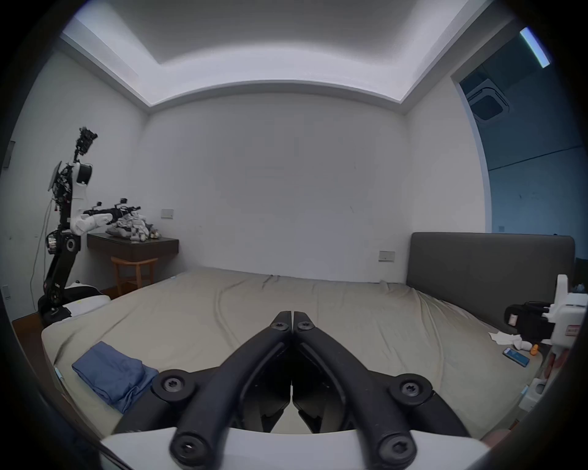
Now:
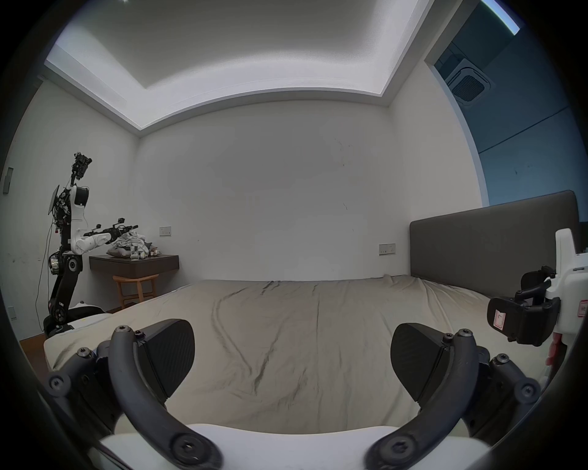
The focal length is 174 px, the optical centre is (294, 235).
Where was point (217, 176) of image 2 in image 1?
[226, 163]
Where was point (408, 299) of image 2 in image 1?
[403, 309]
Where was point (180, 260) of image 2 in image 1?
[180, 245]
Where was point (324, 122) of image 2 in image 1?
[341, 122]
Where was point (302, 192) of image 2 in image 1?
[311, 190]
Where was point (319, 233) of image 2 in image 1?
[323, 233]
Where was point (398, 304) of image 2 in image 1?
[393, 313]
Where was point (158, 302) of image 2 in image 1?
[158, 289]
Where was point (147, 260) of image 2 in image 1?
[147, 243]
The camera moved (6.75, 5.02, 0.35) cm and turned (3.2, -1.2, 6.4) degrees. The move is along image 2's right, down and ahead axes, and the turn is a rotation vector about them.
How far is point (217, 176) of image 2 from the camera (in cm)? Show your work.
In image 1: (226, 163)
Lens distortion: too large to triangulate
Depth ≈ 150.1 cm
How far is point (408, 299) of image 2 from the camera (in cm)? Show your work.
In image 1: (403, 309)
Lens distortion: too large to triangulate
Depth ≈ 81.7 cm
